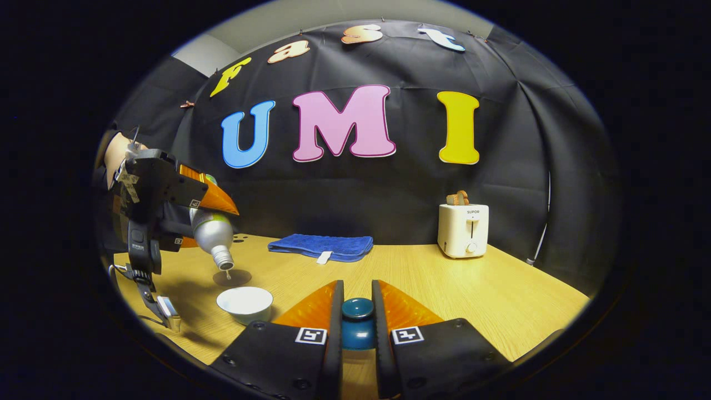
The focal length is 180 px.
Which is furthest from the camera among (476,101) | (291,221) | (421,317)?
(291,221)

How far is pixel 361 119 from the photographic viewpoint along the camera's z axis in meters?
0.561

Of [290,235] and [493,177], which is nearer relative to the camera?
[493,177]

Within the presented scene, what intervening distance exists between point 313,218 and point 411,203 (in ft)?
1.265

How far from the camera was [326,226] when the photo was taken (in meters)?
0.700

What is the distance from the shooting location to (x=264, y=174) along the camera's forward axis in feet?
2.235

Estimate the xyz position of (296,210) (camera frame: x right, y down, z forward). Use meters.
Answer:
(-0.249, 0.026, 0.703)

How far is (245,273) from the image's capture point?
14.20 inches

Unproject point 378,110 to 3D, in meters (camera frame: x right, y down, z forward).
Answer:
(0.076, -0.375, 0.540)

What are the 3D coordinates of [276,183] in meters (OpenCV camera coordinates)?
(-0.332, -0.102, 0.683)

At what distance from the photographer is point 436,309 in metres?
0.220

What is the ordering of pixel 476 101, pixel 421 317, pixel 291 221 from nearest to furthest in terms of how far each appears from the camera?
pixel 421 317
pixel 476 101
pixel 291 221

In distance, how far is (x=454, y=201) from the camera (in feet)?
1.590

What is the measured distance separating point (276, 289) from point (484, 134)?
807 mm

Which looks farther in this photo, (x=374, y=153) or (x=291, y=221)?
(x=291, y=221)

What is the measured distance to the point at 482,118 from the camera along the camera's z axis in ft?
1.477

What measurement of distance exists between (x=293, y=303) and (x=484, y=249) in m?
0.492

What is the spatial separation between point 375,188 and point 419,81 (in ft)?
1.646

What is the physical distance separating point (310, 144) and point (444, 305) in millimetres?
674

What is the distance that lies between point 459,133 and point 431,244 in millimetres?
480

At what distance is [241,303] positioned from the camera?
0.555ft

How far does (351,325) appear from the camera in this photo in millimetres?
85
